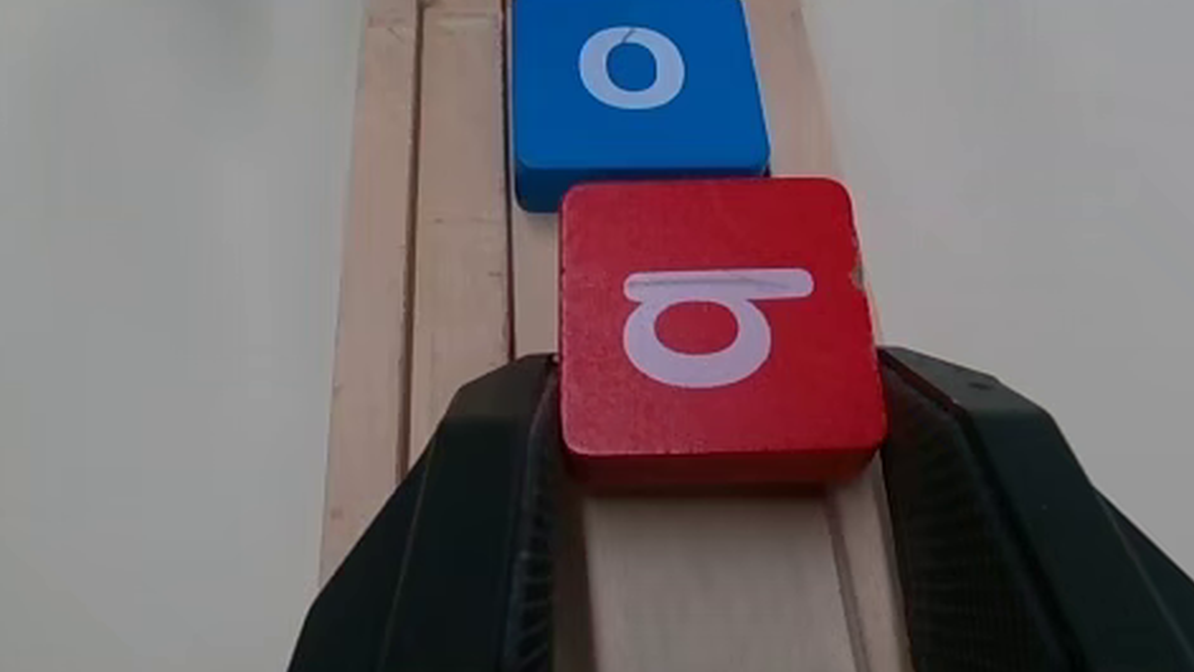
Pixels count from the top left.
I need the width of the red block at (716, 315). Tell me briefly.
Answer:
About 2.9 cm across.
Camera distance of the red block at (716, 315)? Tell me briefly.
Answer:
9.4 cm, roughly.
